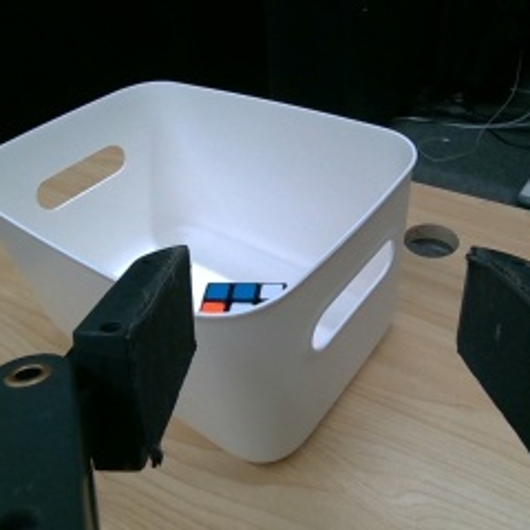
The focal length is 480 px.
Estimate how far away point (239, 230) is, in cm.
44.6
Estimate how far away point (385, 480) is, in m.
0.284
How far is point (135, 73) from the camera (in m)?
1.076
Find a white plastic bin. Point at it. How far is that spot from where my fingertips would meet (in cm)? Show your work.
Where the fingertips would meet: at (325, 301), depth ≈ 11.2 cm
White plastic bin: at (261, 182), depth ≈ 39.4 cm
Ahead = object depth − fingertip depth = 39.4 − 11.2 = 28.2 cm
Right of the fingertips ≈ -3.0 cm
Down from the fingertips ≈ -7.7 cm
Total distance = √(ahead² + right² + down²) = √(28.2² + (-3.0)² + (-7.7)²) = 29.4 cm
